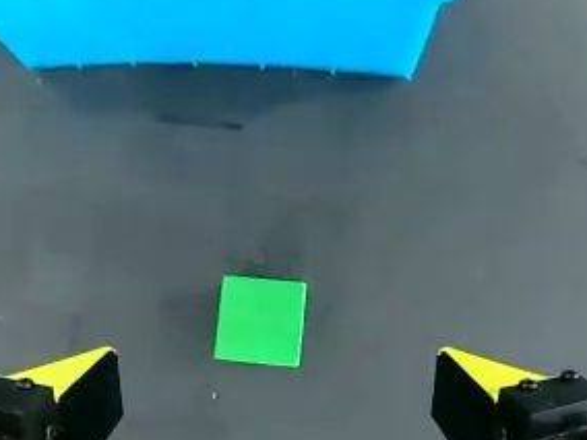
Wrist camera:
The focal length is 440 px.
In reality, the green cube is 3 cm wide.
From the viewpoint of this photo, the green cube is 14 cm away.
